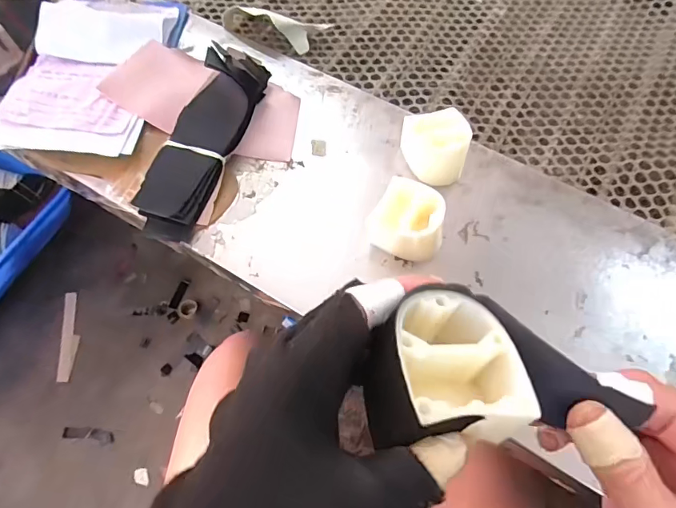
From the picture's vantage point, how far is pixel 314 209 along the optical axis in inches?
15.71

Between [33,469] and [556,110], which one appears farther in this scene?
[33,469]

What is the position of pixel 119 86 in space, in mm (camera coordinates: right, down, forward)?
(-216, -166, 442)

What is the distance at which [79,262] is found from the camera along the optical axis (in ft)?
3.74

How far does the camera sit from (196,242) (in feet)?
1.25

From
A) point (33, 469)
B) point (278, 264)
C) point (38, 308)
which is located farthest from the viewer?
point (38, 308)

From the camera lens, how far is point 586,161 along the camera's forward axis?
0.45 m

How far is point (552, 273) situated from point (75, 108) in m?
0.46

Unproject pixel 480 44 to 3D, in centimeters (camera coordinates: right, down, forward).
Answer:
(16.8, -24.7, 52.7)

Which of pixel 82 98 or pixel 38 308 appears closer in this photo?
pixel 82 98

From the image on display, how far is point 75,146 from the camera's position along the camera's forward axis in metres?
0.41

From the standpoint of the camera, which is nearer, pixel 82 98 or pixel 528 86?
pixel 82 98

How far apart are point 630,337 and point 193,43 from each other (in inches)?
19.93

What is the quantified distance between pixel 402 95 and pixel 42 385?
41.21 inches

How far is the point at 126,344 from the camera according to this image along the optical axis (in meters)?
1.10

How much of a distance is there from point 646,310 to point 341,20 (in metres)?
0.45

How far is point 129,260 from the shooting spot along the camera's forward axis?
45.09 inches

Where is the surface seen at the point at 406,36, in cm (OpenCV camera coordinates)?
(8.1, -25.6, 52.7)

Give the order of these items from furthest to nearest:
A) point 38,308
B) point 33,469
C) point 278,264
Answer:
point 38,308 > point 33,469 > point 278,264

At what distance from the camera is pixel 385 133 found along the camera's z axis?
0.44m

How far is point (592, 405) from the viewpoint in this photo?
169mm

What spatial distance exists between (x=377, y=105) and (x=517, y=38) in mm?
220

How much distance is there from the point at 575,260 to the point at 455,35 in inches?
12.32
